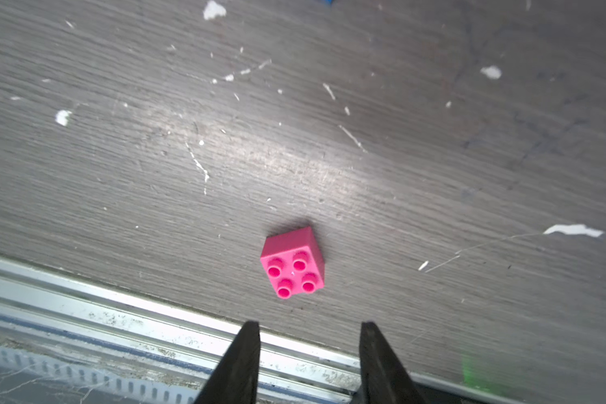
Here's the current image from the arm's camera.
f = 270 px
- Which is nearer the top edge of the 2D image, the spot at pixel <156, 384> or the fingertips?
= the fingertips
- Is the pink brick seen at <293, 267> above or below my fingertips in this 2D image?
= above
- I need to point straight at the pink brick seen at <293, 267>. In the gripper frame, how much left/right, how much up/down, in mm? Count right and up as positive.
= (-16, -27)
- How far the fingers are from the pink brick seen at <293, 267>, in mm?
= 67
